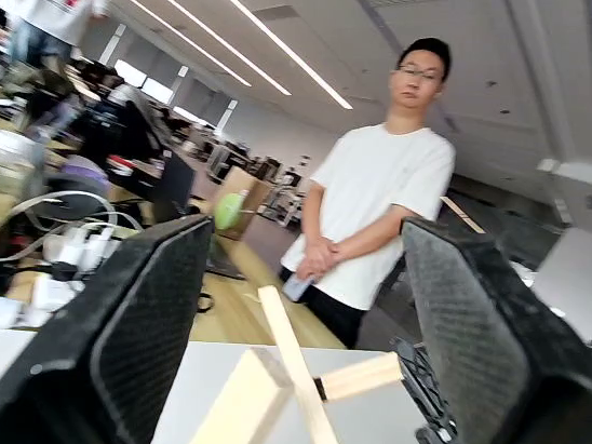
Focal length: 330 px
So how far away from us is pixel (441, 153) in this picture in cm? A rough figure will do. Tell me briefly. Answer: Looks like 108 centimetres.
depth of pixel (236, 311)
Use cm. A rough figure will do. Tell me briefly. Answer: It's 85 centimetres away.
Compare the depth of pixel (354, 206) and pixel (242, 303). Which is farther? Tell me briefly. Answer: Pixel (354, 206) is deeper.
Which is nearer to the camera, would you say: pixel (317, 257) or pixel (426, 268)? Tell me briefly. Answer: Pixel (426, 268) is in front.
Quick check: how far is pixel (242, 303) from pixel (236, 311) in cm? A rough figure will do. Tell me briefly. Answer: ~7 centimetres
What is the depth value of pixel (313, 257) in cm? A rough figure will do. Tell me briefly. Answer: Depth: 112 centimetres.
